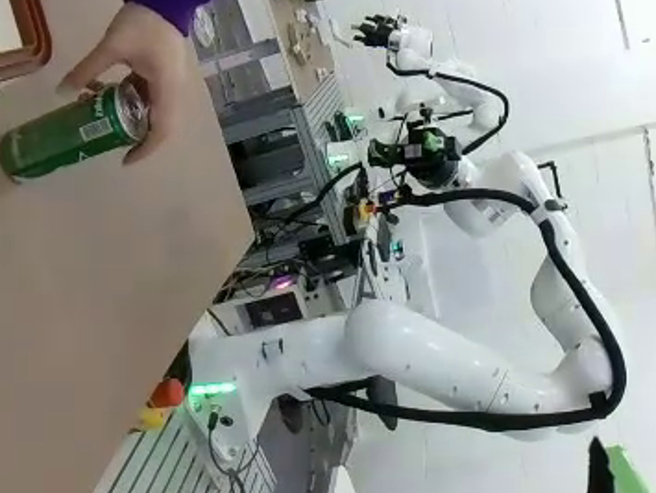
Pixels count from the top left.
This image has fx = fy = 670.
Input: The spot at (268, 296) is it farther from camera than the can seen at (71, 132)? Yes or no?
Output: yes
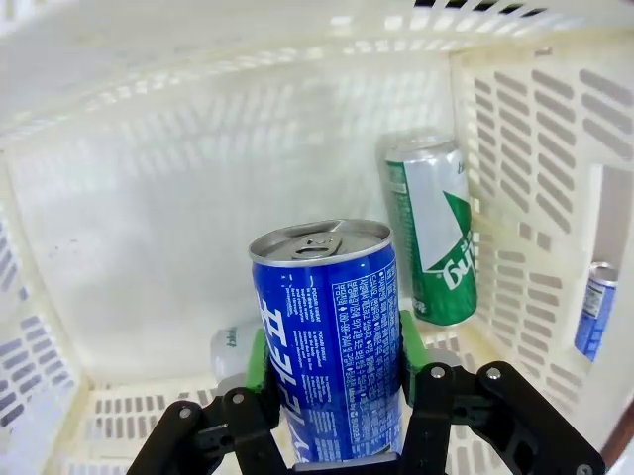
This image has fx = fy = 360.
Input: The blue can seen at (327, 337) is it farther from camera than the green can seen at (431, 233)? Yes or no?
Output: no
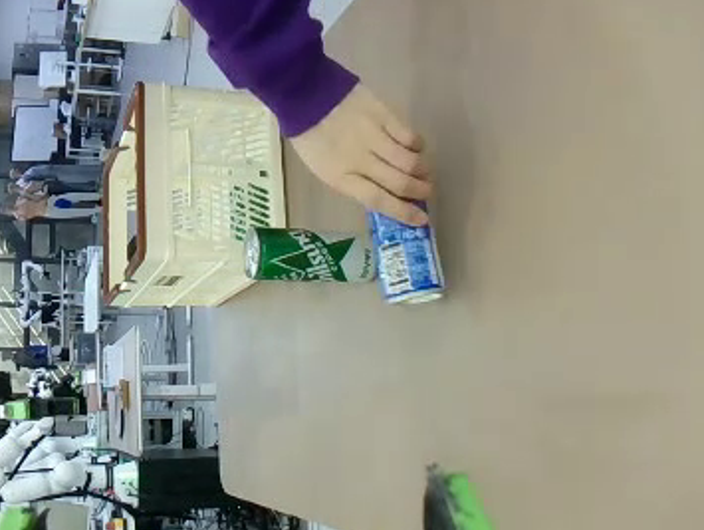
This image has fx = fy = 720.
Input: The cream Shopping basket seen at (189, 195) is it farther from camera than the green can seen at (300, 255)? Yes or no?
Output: yes
